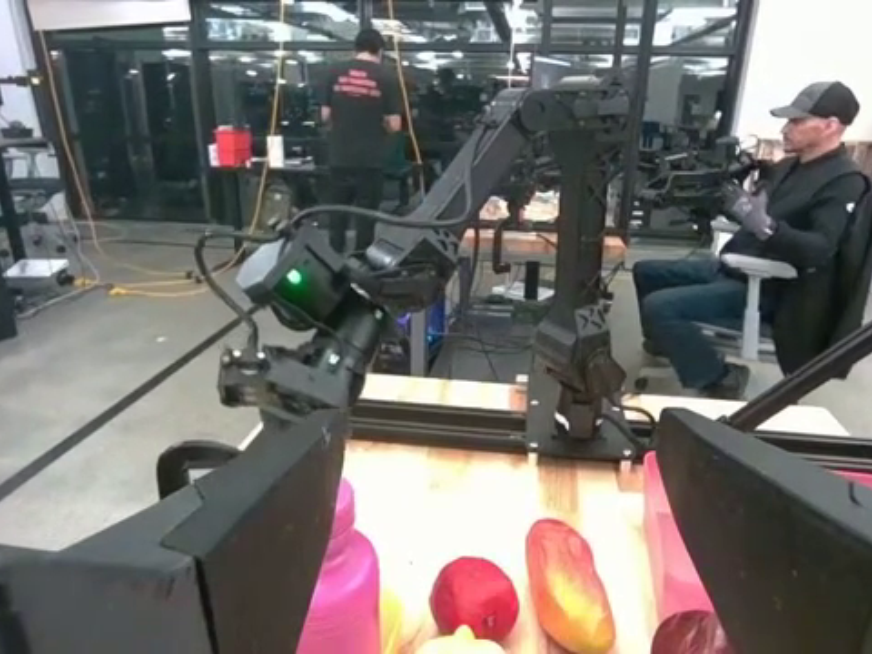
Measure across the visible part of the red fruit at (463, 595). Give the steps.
True size ≈ 6.3 cm
Edge pixels: (433, 591), (518, 603)
Apparent size = √((518 − 433)² + (603 − 591)²) = 86 px
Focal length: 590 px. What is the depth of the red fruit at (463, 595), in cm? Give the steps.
Depth = focal length × true size / apparent size = 590 × 6.3 / 86 = 43.2 cm
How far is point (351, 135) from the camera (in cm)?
385.3
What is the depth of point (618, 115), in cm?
56.0
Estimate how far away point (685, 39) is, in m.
4.005
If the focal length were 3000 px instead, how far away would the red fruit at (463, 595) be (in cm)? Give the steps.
Depth = focal length × true size / apparent size = 3000 × 6.3 / 86 = 219.8 cm
